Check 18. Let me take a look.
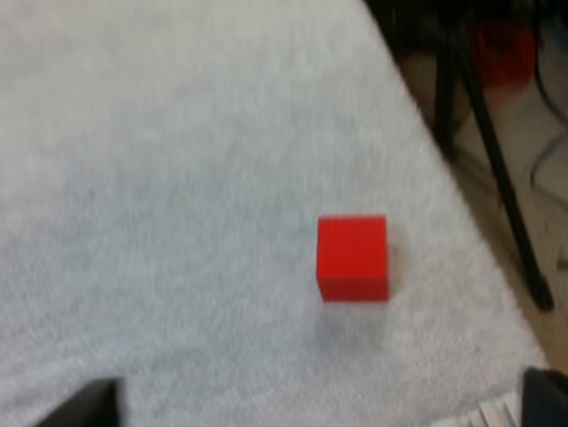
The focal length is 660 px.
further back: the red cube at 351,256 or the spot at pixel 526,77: The spot at pixel 526,77
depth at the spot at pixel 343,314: 0.320 m
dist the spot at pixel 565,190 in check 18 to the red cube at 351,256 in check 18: 1.060 m
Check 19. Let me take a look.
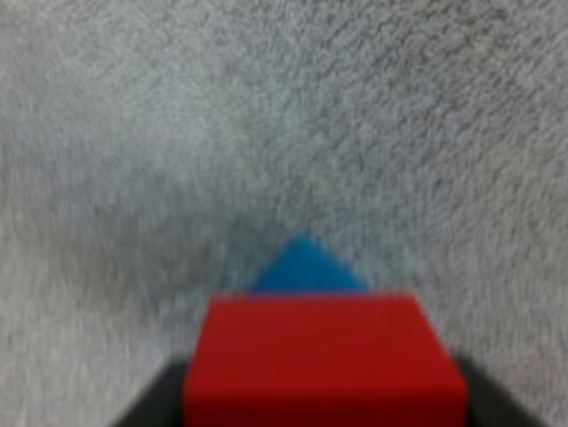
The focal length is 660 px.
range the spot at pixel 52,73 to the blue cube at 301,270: 0.088 m
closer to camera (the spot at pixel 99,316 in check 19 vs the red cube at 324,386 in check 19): The red cube at 324,386 in check 19
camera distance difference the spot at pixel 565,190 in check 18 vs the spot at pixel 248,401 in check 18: 0.933 m
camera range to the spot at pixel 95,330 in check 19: 0.187 m
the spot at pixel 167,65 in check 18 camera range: 0.415 m
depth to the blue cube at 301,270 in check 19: 0.184 m
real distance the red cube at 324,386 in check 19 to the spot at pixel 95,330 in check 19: 0.108 m
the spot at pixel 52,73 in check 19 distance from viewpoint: 0.186 m
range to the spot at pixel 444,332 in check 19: 0.182 m
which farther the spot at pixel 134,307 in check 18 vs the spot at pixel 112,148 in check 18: The spot at pixel 112,148 in check 18
